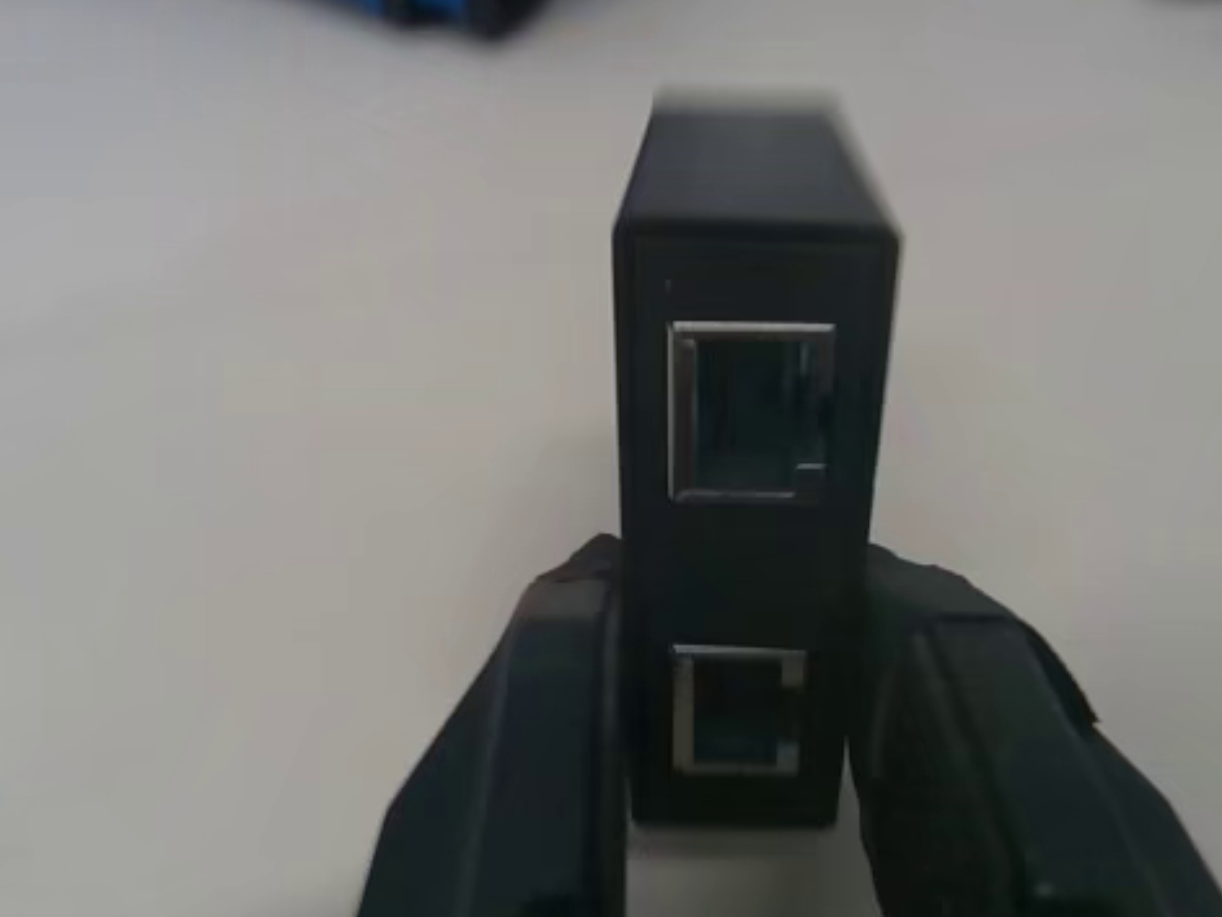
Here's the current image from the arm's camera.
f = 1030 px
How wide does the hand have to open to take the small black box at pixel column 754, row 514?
2.0 cm
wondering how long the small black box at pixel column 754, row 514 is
6.9 cm
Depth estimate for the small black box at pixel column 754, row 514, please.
8.0 cm
